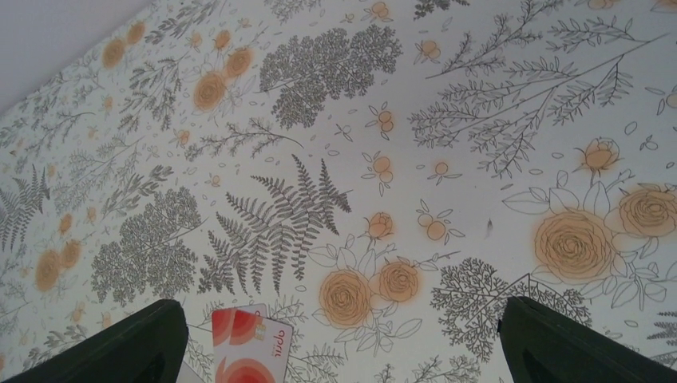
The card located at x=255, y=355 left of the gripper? Yep.
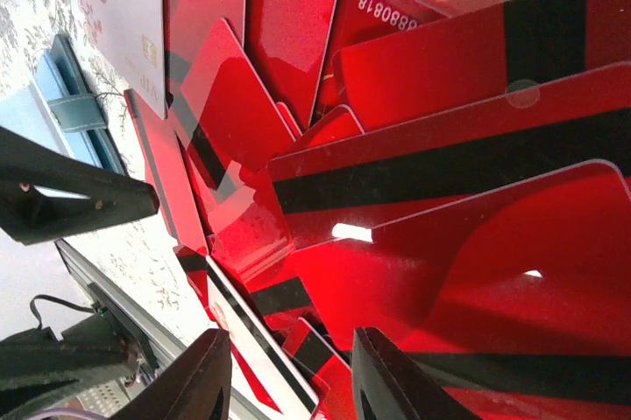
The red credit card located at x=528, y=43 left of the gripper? Nope.
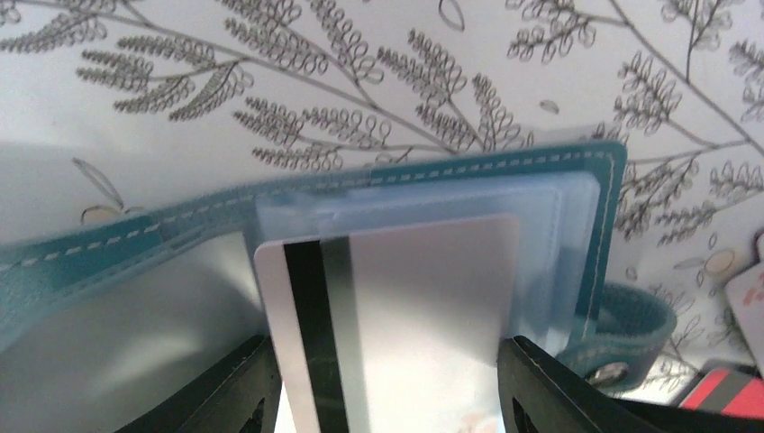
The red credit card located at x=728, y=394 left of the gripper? Nope.
